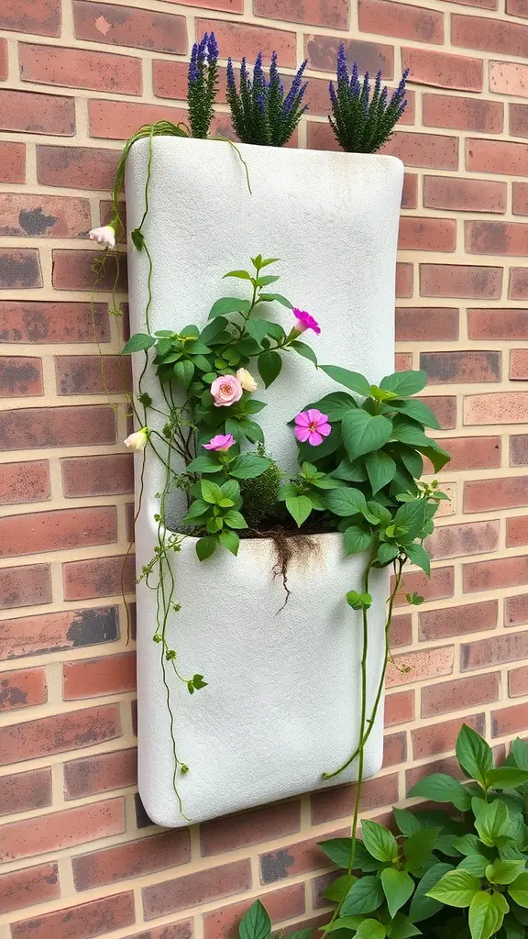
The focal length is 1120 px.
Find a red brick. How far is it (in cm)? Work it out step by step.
Position in the image: (80, 69)
Endpoints: (19, 60), (141, 77)
Span in the image = √((141 − 19)² + (77 − 60)²) = 123 px
Actual span ≈ 19.2 cm
Distance from the camera = focal length × actual span / span in the image = 1120 × 19.2 / 123 = 174.8 cm
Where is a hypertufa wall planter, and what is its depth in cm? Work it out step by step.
Position in the image: (239, 597)
Endpoints: (249, 804), (272, 151)
Span in the image = √((272 − 249)² + (804 − 151)²) = 653 px
Actual span ≈ 104.7 cm
Distance from the camera = focal length × actual span / span in the image = 1120 × 104.7 / 653 = 179.6 cm
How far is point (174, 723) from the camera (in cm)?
176.6
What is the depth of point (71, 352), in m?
1.774
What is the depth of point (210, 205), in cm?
174.0
